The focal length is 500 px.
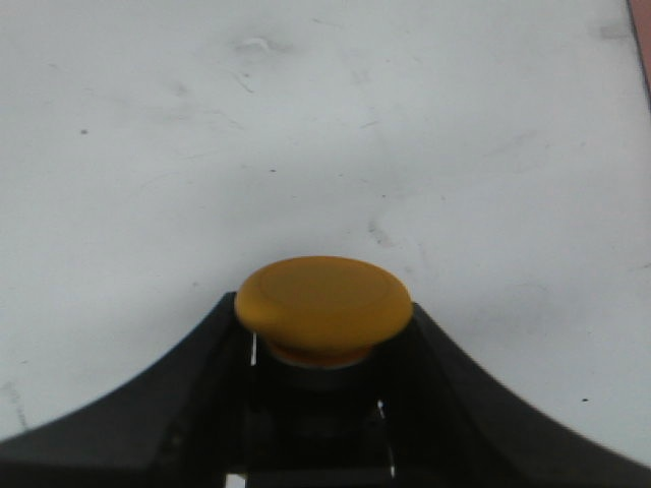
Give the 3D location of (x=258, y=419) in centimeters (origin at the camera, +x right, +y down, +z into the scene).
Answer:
(-1.4, 4.2, 10.6)

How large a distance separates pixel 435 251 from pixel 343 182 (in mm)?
57

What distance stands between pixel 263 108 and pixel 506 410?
193 millimetres

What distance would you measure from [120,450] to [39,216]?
20.5 cm

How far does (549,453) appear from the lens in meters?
0.062

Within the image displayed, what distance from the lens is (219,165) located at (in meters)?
0.237

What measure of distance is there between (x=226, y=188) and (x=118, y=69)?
0.073 metres

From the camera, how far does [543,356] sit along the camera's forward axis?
252 mm

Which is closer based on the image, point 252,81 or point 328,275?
point 328,275

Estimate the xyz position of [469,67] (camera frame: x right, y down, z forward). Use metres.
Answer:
(0.071, -0.076, 0.248)

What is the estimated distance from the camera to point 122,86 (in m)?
0.233

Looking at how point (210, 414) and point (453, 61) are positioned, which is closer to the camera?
point (210, 414)

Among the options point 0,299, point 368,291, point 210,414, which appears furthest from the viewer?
point 0,299

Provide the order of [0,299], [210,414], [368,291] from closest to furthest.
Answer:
[210,414] < [368,291] < [0,299]

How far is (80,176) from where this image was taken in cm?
23.1

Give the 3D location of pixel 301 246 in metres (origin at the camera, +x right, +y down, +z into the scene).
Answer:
(-0.012, 0.012, 0.241)

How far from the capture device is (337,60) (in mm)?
242

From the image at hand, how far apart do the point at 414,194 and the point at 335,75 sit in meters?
0.070

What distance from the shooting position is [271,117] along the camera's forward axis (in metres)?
0.239

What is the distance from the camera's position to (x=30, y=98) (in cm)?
22.9

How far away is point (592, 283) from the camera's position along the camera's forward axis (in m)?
0.254

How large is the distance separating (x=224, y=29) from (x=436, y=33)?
0.337ft

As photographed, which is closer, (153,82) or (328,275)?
(328,275)
